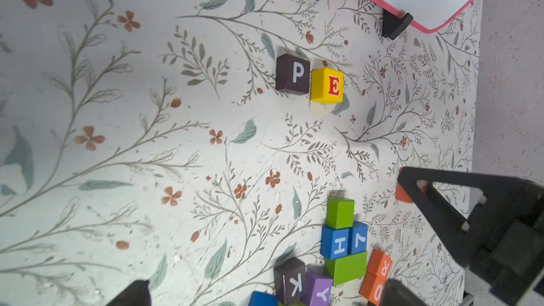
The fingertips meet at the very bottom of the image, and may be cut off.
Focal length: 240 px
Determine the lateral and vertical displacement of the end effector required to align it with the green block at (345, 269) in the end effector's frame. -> Right: 8.0 centimetres, then down: 15.0 centimetres.
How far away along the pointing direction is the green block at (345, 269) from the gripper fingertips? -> 13.2 centimetres.
